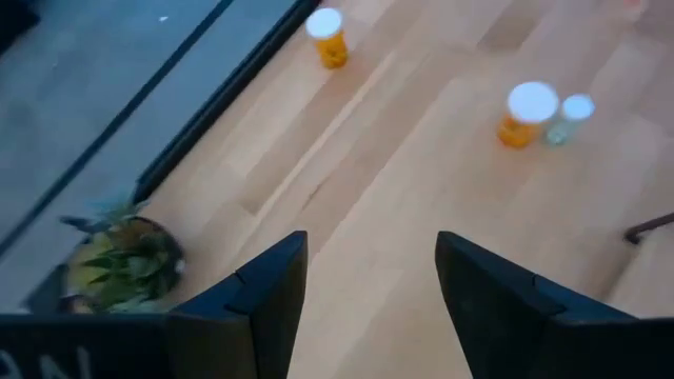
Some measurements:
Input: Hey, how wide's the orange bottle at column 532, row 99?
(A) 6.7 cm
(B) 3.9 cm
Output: (B) 3.9 cm
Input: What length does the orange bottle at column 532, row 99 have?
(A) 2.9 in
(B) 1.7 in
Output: (A) 2.9 in
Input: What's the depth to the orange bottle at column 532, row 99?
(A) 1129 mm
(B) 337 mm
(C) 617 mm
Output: (B) 337 mm
